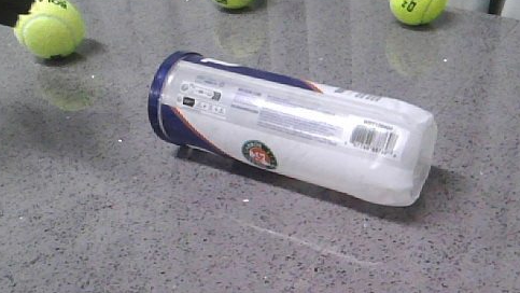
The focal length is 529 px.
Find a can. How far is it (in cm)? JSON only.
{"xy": [297, 129], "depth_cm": 37.2}
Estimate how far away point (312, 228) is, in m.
0.381
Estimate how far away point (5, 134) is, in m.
0.481
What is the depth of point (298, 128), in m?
0.371
